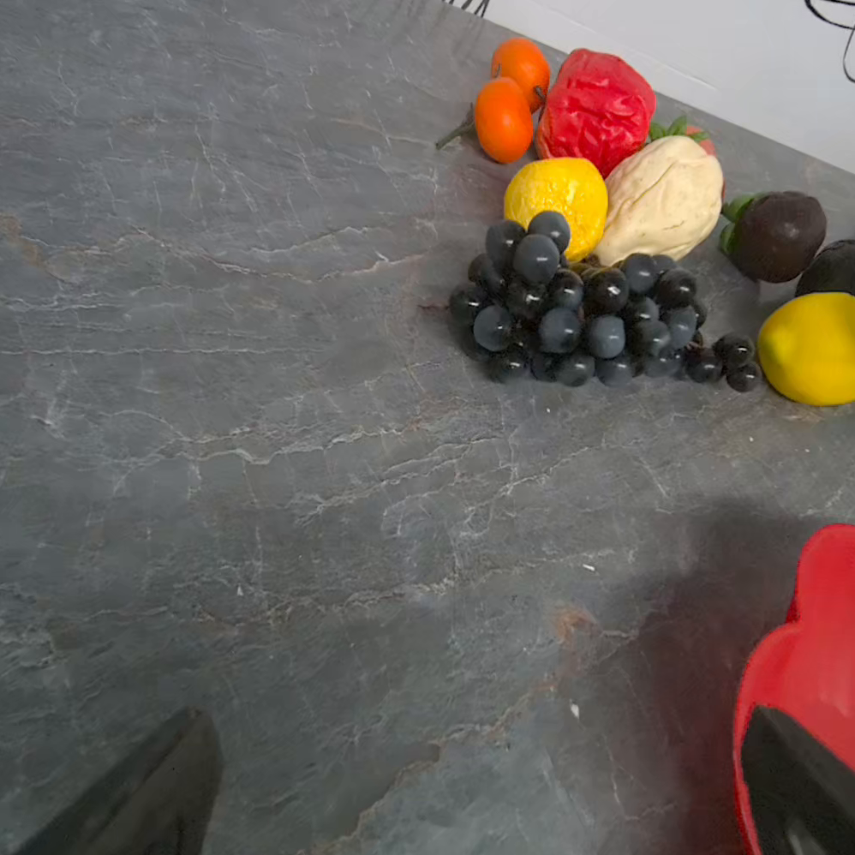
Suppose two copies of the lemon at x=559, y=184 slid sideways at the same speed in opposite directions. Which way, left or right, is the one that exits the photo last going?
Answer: left
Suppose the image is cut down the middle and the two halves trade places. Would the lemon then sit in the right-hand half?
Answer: no
